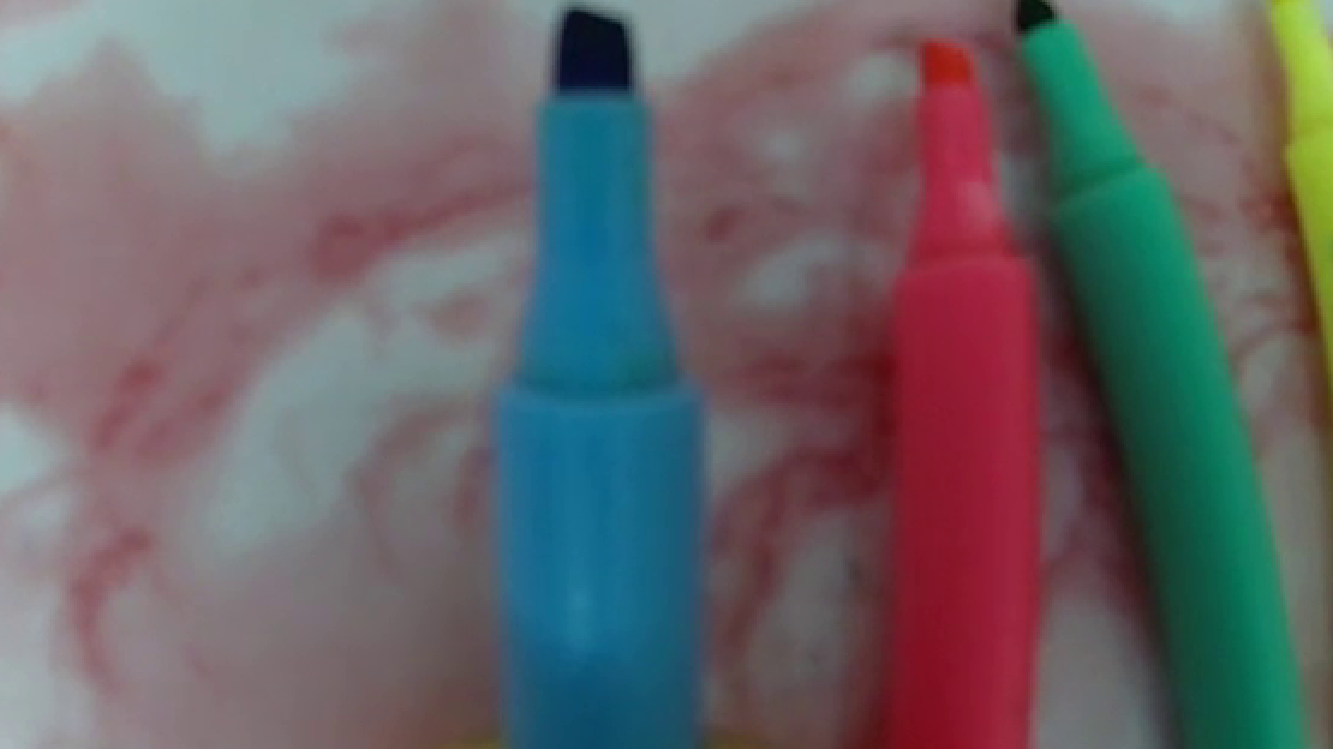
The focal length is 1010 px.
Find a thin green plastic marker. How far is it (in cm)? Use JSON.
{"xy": [1144, 313], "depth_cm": 9.6}
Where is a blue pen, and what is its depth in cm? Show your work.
Position in the image: (599, 418)
Edge pixels: (500, 537), (700, 537)
Span in the image = 700 - 500 = 200 px
Real span ~ 1.3 cm
Distance from the camera = focal length * real span / span in the image = 1010 * 1.3 / 200 = 6.6 cm
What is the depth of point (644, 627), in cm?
6.4
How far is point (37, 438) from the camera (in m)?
0.100
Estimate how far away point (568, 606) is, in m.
0.063
